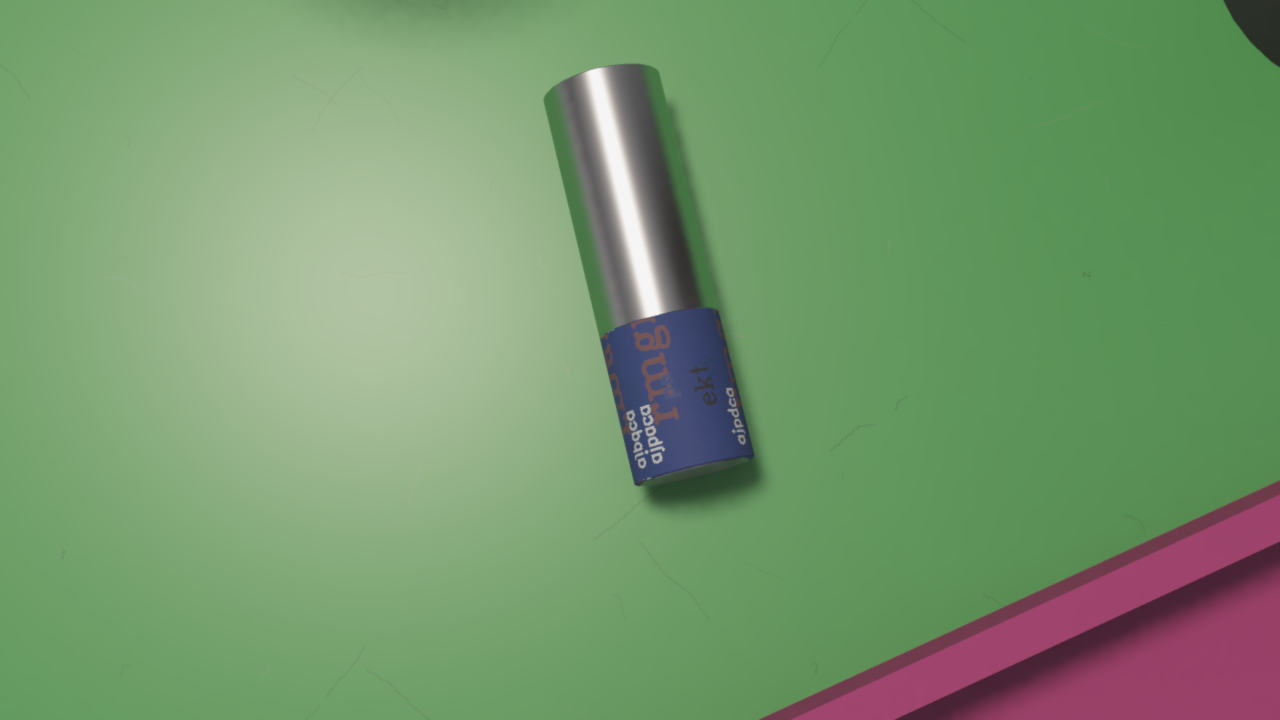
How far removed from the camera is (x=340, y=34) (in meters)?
0.295

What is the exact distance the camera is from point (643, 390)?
0.870ft

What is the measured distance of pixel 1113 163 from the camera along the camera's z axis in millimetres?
291

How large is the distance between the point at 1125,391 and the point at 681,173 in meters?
0.088

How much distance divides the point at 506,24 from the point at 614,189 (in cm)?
4.7

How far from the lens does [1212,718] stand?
27.3 cm

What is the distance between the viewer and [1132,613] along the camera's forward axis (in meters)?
0.276

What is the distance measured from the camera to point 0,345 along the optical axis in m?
0.286

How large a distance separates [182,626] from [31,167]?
8.8cm

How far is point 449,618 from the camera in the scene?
0.913 ft

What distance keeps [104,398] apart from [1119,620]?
181mm

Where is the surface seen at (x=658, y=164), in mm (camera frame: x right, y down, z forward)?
(3, -33, 271)

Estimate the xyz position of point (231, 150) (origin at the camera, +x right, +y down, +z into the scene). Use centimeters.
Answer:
(-7.4, -3.8, 29.1)

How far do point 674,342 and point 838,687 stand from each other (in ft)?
0.210

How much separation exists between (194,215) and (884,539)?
0.446 ft

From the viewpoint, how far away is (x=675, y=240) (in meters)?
0.269

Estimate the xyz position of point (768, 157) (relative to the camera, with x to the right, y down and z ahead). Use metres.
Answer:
(0.023, -0.037, 0.291)

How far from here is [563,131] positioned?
0.902 feet
